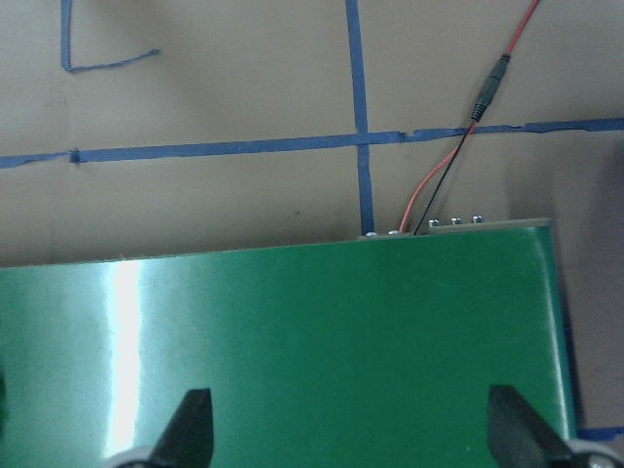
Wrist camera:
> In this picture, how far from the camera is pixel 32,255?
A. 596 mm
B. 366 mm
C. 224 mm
B. 366 mm
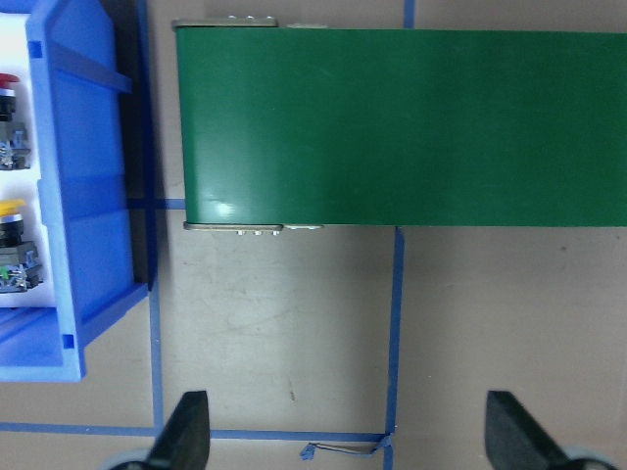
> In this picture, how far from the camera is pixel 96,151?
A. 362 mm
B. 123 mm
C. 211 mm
A. 362 mm
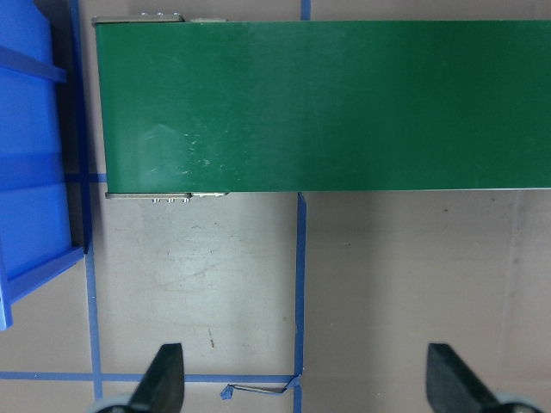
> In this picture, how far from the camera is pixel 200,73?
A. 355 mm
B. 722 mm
A. 355 mm
